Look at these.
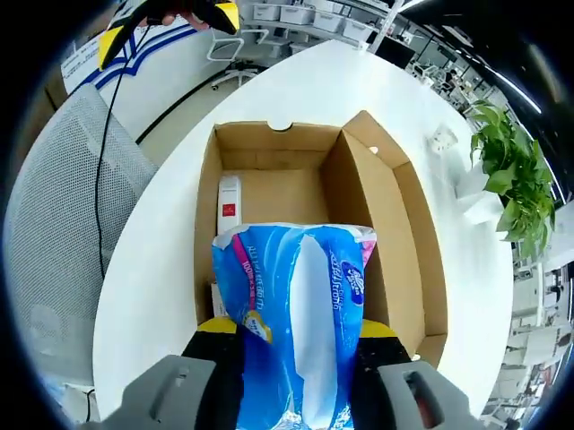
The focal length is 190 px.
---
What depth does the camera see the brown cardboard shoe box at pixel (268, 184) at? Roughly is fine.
The brown cardboard shoe box at pixel (268, 184) sits about 0.25 meters away.
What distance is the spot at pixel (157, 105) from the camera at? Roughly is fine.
1.08 meters.
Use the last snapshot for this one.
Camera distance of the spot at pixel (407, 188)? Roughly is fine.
It's roughly 0.27 meters from the lens.
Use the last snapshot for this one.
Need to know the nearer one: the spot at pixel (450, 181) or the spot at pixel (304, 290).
Pretty sure it's the spot at pixel (304, 290).
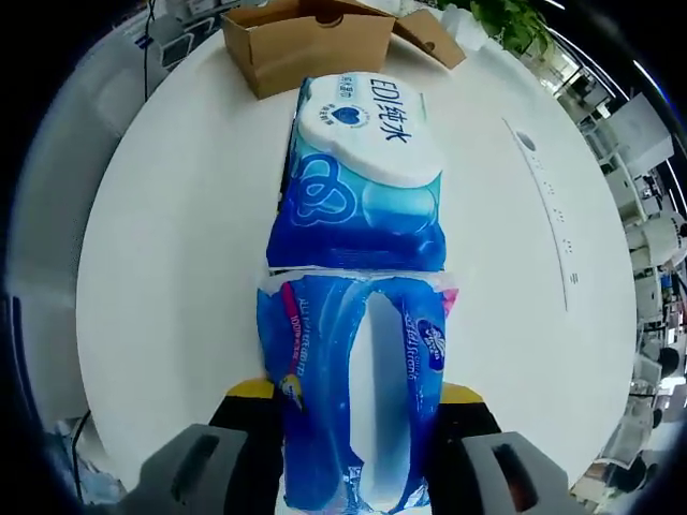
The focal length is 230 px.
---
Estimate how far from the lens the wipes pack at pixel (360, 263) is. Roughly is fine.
It's roughly 0.10 meters from the lens.
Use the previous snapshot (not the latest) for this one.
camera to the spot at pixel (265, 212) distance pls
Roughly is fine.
Around 0.24 meters.
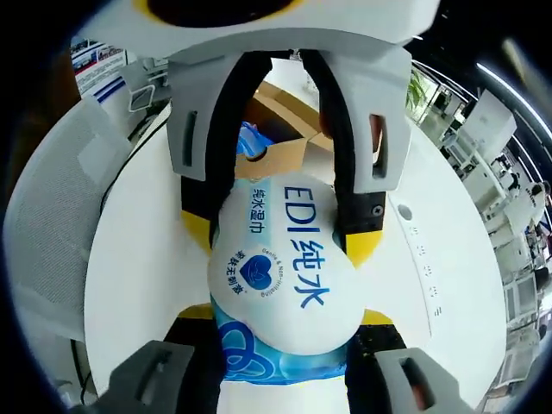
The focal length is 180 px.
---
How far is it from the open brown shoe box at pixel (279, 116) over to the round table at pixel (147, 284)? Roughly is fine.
approx 0.31 meters
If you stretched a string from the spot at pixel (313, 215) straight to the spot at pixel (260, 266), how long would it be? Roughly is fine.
Roughly 0.04 meters.
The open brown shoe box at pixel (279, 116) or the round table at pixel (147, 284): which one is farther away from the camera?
The open brown shoe box is more distant.
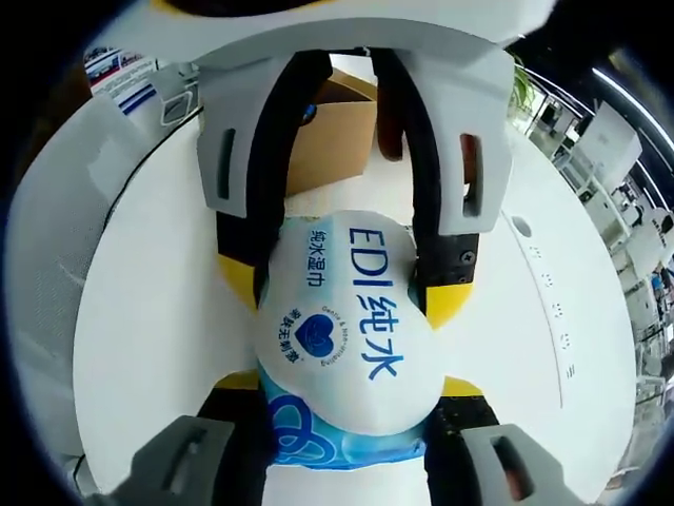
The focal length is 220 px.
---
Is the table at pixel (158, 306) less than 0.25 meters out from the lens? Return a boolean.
True
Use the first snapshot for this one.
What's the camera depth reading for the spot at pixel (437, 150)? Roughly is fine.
Around 0.40 meters.
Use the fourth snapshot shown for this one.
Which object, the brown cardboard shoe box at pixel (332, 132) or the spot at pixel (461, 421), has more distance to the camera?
The brown cardboard shoe box at pixel (332, 132), it's more distant.
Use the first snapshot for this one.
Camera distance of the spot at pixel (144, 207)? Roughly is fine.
About 0.21 meters.
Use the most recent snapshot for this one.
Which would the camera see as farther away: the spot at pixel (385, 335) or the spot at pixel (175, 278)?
The spot at pixel (175, 278), I'd say.
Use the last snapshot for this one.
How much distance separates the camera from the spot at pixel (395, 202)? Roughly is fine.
Estimated at 0.22 meters.
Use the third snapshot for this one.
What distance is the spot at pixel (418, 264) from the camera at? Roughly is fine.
It's roughly 0.26 meters from the lens.
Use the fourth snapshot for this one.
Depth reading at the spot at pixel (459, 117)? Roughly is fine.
About 0.04 meters.
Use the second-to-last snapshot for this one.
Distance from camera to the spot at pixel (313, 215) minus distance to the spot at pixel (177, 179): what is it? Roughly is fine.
I'd say -0.17 meters.
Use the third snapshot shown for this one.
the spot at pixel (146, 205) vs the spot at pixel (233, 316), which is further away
The spot at pixel (146, 205), by depth.
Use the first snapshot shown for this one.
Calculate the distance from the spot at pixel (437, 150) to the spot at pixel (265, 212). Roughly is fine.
0.52 meters
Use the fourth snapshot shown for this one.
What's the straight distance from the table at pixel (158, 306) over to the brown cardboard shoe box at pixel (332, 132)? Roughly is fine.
About 0.21 meters, straight-line.
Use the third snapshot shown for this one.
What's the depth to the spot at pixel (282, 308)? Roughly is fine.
About 0.07 meters from the camera.
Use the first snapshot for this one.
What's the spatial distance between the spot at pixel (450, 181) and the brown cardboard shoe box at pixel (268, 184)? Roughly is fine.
About 0.49 meters apart.
